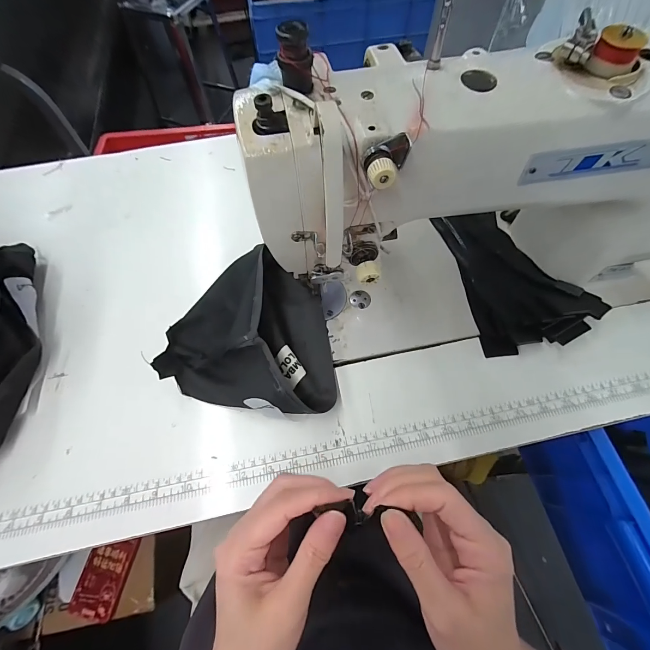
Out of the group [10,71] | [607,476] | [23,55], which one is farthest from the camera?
[23,55]

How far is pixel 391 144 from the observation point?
0.184 metres

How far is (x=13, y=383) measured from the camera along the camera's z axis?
1.083 ft

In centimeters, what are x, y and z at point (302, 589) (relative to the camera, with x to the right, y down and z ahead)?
(-1.2, 14.8, 18.4)

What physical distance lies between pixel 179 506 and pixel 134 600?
446 mm

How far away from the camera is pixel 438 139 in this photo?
7.56 inches

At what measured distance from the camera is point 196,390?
327mm

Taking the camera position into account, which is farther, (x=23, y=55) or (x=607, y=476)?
(x=23, y=55)

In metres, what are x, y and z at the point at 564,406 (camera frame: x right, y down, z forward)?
(0.237, 0.081, 0.327)

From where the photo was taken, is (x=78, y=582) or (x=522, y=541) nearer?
(x=78, y=582)

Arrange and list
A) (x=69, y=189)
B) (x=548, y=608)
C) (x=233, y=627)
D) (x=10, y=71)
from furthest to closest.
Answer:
(x=10, y=71) → (x=548, y=608) → (x=69, y=189) → (x=233, y=627)

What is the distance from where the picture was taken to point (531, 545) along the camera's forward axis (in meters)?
0.847

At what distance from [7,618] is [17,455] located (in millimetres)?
426

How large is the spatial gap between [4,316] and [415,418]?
42.7 centimetres

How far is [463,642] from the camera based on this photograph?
175mm

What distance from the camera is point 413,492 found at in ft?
0.648

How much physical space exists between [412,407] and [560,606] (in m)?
0.864

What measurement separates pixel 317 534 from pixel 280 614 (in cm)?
4.3

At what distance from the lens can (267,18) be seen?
166.5cm

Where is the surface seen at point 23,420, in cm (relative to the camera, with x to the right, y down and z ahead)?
(-30.2, 9.6, 33.0)

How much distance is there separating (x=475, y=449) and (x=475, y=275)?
0.191 metres

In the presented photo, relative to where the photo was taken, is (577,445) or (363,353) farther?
(577,445)

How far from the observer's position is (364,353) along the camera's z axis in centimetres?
35.6
